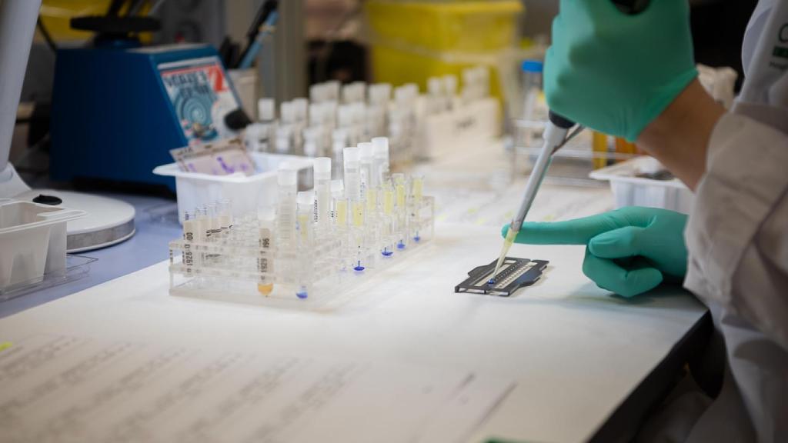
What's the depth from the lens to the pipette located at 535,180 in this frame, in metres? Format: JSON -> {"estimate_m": 1.20}
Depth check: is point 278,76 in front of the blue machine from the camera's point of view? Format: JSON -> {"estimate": false}
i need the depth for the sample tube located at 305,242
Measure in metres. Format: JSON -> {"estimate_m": 1.20}
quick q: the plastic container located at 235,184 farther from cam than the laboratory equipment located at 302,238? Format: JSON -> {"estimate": true}
